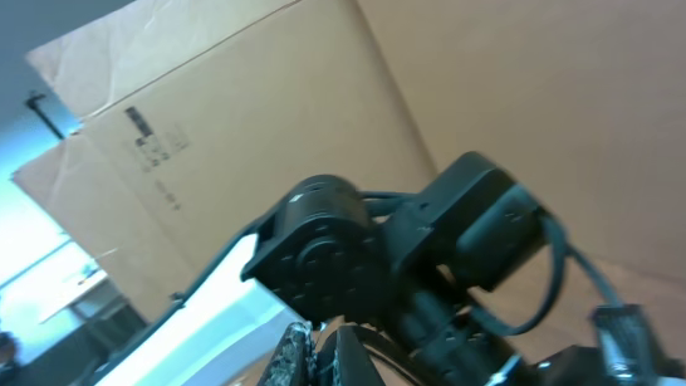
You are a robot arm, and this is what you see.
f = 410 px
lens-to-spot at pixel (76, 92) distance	77.7cm
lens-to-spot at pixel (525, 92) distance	65.6cm
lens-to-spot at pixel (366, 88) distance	103.4cm
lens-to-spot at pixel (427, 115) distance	93.7cm
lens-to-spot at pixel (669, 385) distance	16.2cm
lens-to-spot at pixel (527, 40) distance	59.5cm
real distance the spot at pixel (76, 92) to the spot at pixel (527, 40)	80.9cm
